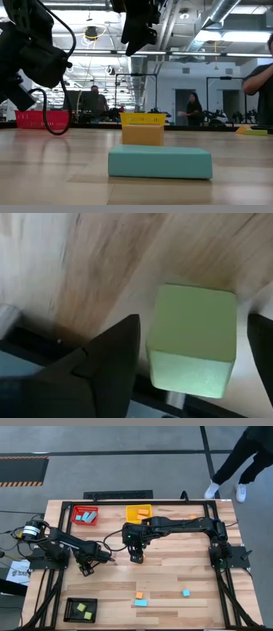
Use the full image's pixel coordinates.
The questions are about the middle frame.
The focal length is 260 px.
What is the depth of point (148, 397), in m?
0.150
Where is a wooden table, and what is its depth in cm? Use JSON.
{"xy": [112, 215], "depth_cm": 8.6}
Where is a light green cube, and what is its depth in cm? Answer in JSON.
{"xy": [194, 338], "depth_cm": 8.7}
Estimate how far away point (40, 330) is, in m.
0.149
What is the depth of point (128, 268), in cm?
10.3
